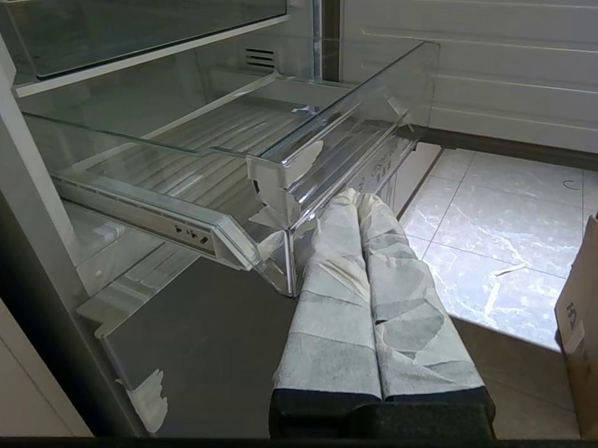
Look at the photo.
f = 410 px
Prompt: Depth estimate for the spot at (220, 331), please. Measure in millimeters.
Response: 605 mm

Prompt: I want to know how far the spot at (27, 209) is from the camera. Measure in millimeters.
Response: 394 mm

Prompt: What's the spatial distance between the spot at (71, 149) and the spot at (27, 209) in millimeters?
Response: 81 mm

Prompt: Distance from the spot at (220, 331) to the spot at (559, 188) in millimeters?
Response: 1978 mm

